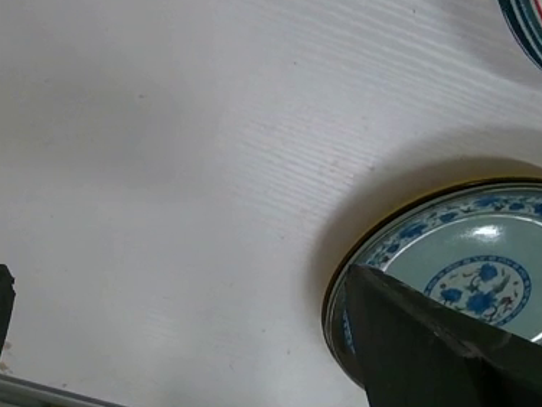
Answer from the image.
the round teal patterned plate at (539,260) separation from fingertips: 0.212 meters.
